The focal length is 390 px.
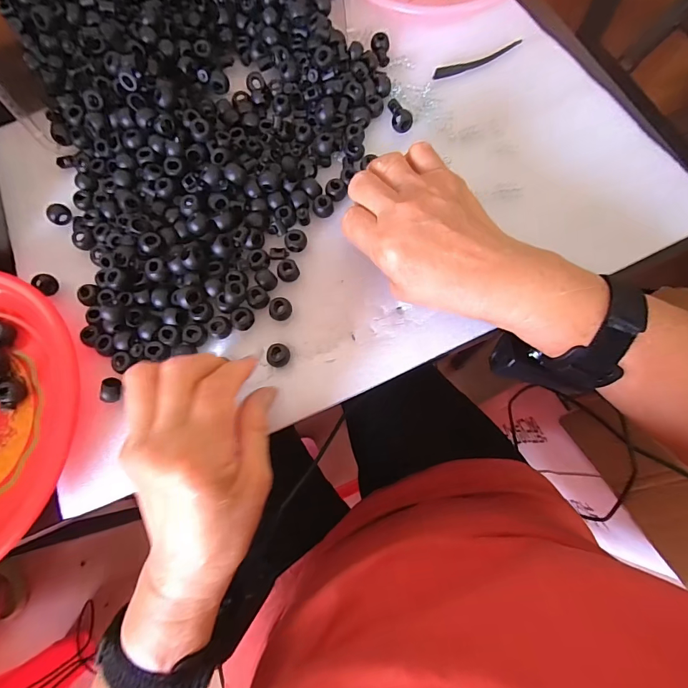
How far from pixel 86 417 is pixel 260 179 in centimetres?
22.0

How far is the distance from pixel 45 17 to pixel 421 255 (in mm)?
368

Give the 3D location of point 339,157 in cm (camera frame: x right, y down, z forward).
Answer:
(-0.3, -16.0, 33.3)

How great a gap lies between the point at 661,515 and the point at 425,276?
42.2cm

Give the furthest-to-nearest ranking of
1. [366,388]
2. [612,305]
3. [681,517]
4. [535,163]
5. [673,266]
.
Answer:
1. [673,266]
2. [681,517]
3. [535,163]
4. [366,388]
5. [612,305]

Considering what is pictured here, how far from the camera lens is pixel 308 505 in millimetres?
459

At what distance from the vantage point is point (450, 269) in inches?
9.38

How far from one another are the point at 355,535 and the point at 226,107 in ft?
1.365

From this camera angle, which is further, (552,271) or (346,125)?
(346,125)

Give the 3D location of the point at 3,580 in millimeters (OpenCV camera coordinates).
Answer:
(-799, 556, 910)

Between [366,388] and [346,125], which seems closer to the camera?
[366,388]

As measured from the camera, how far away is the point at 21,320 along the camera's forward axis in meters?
0.307

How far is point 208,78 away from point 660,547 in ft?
2.255

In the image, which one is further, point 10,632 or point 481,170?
point 10,632

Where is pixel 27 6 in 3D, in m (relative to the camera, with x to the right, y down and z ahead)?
(-0.258, -0.275, 0.316)

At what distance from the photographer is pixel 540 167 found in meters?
0.322

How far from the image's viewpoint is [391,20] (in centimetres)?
36.7

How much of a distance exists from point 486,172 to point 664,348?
0.621 ft

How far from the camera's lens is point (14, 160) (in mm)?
362

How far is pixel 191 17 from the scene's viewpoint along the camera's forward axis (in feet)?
1.192

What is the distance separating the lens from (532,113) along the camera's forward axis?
33.3 centimetres

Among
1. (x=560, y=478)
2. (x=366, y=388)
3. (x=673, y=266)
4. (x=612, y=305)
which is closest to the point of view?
(x=612, y=305)

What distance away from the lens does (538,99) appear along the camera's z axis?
33.7cm
